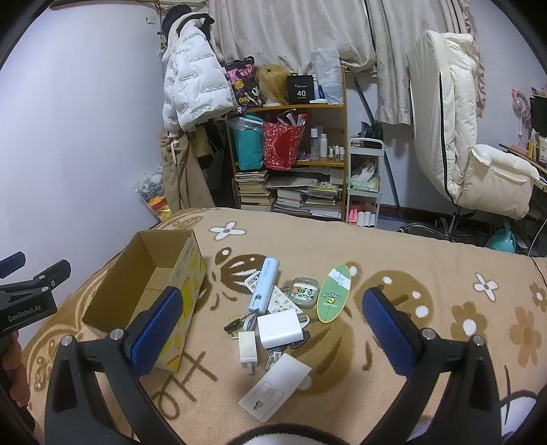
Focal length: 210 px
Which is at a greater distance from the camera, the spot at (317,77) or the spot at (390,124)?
The spot at (390,124).
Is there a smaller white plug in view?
Yes.
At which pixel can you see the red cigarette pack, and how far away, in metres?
Not in the image.
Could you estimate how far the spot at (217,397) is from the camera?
0.224 m.
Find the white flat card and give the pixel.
(275,392)
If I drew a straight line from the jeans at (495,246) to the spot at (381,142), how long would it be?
No jeans in this image.
